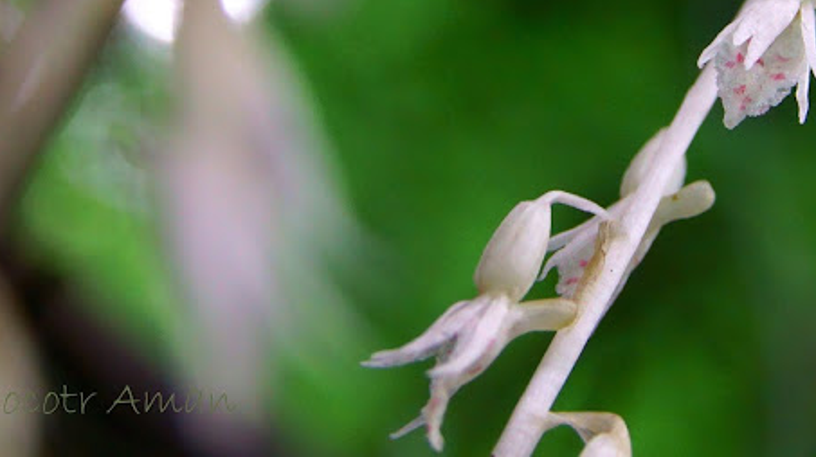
From the camera, how far is the white orchid flower near <489, 312>? Measure in cm.
10 cm
